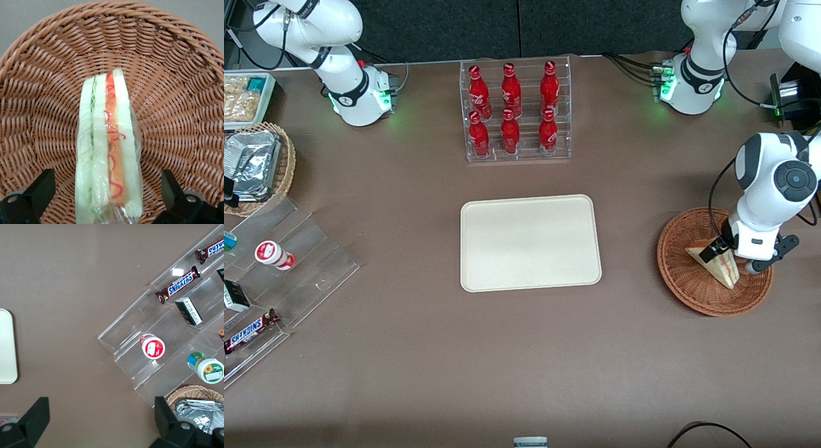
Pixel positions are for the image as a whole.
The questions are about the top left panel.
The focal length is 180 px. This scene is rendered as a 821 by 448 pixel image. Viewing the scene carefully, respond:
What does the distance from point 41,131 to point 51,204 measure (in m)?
0.097

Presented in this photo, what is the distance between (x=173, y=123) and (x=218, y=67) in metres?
0.084

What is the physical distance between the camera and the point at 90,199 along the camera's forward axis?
4.97 inches

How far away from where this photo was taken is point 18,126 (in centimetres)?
23.2

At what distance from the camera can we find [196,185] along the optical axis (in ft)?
0.707

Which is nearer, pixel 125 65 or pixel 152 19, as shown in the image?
pixel 152 19

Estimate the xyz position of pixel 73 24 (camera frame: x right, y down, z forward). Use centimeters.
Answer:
(-3.9, -9.0, 18.9)

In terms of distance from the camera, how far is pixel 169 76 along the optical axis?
223 mm

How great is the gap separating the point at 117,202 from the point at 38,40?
0.562 feet

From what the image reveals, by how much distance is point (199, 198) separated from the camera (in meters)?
0.103

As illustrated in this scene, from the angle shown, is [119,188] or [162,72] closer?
[119,188]

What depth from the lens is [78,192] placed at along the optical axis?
13.2 cm

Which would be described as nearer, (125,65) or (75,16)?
(75,16)

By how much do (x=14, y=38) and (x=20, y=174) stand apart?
176 millimetres

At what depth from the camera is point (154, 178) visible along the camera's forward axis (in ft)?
0.779

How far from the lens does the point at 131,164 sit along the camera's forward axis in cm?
13.7

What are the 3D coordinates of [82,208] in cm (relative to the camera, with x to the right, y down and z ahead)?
(-2.1, 6.8, 12.7)

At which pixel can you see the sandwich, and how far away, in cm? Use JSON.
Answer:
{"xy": [108, 154], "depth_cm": 13.9}
